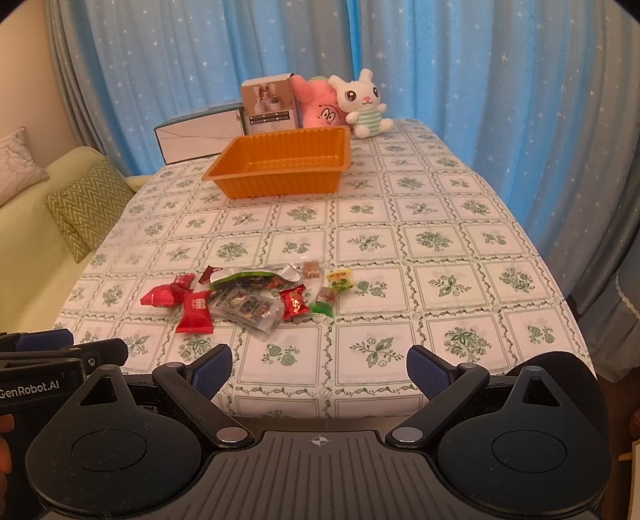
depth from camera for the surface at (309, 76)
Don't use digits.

eighty-six centimetres

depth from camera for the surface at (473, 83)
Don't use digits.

seventy-four centimetres

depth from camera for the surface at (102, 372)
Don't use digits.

seven centimetres

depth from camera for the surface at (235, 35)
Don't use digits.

eighty-two centimetres

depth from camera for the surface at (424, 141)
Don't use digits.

sixty-nine centimetres

